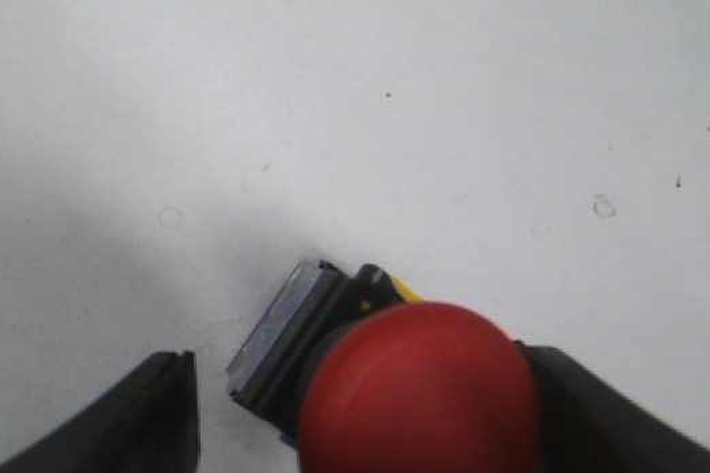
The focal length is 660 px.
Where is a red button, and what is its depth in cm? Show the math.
Location: (419, 431)
Edge pixels: (298, 433), (538, 433)
Size in pixels = 538 − 298 = 240 px
Actual size ≈ 3.8 cm
Depth = focal length × actual size / size in pixels = 660 × 3.8 / 240 = 10.4 cm
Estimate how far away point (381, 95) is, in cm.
17.4
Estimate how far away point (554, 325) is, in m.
0.20
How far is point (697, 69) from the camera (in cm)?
21.4
